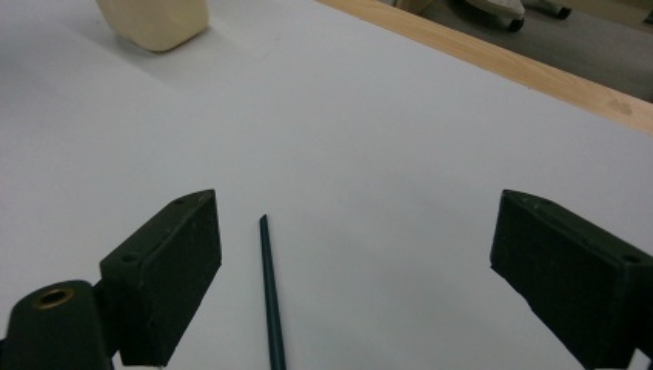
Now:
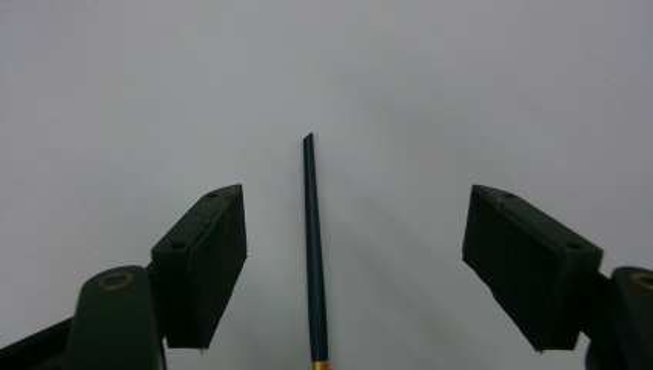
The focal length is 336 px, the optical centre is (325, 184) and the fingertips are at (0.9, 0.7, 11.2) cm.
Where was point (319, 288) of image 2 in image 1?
[278, 340]
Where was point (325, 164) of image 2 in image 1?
[278, 237]
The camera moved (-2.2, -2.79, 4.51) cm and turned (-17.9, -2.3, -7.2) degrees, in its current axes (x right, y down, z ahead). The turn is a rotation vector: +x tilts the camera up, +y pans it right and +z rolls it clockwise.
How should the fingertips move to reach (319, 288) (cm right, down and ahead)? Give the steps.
Same point in image 1: (278, 340)
Lens distortion: small
Without the rotation = (278, 340) rotated by (17.9, 2.3, 7.2) degrees = (284, 220)
Shift in y = 220 - 288 = -68 px
Pixels from centre = 220 - 184 = 36 px
Depth = (focal length · move down - pixels from centre · move ahead) / shift = (336 · (-2.79) - 36 · 4.51) / (-68) = (-937.44 - 162.36) / (-68) = -1099.8 / (-68) = 16.2 cm
Right of the camera = (x - centre x) · depth / focal length = (319 - 325) · 16.2 / 336 = -0.3 cm
Down from the camera = (y - centre y) · depth / focal length = (288 - 184) · 16.2 / 336 = 5.0 cm
From the fingertips = (right, down, depth) - fingertips = (-0.3, 5.0, 16.2) - (0.9, 0.7, 11.2) = (-1.2, 4.3, 5.0) cm
Between the fingers? no
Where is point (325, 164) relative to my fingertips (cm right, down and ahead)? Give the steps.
Same point in image 1: (278, 237)
Lens distortion: small
Without the rotation = (278, 237) rotated by (17.9, 2.3, 7.2) degrees = (292, 126)
Shift in y = 126 - 164 = -38 px
Pixels from centre = 126 - 184 = -58 px
Depth = (focal length · move down - pixels from centre · move ahead) / shift = (336 · (-2.79) - (-58) · 4.51) / (-38) = (-937.44 - (-261.58)) / (-38) = -675.86 / (-38) = 17.8 cm
Right of the camera = (x - centre x) · depth / focal length = (325 - 325) · 17.8 / 336 = 0.0 cm
Down from the camera = (y - centre y) · depth / focal length = (164 - 184) · 17.8 / 336 = -1.1 cm
From the fingertips = (right, down, depth) - fingertips = (0.0, -1.1, 17.8) - (0.9, 0.7, 11.2) = (-0.9, -1.8, 6.6) cm
Between the fingers? no
